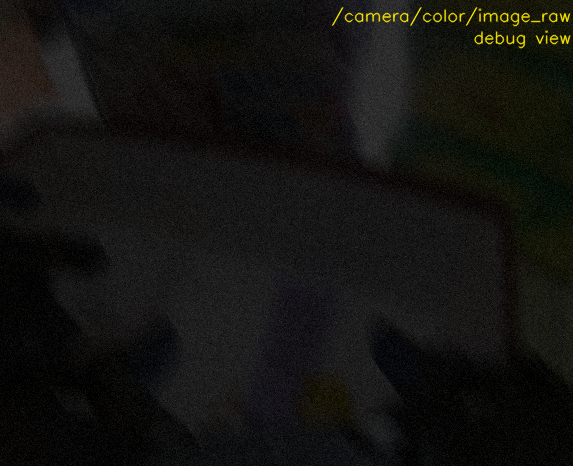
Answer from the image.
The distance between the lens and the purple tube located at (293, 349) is 21.6 cm.
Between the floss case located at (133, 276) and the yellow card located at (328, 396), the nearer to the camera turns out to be the yellow card.
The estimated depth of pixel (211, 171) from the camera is 22.0 cm.
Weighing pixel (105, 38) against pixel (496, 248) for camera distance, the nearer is pixel (496, 248).
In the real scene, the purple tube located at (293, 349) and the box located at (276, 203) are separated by 8.9 cm, point to point.
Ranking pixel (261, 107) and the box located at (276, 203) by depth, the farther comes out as pixel (261, 107).
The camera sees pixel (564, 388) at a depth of 6.4 cm.
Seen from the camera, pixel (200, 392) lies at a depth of 21.9 cm.
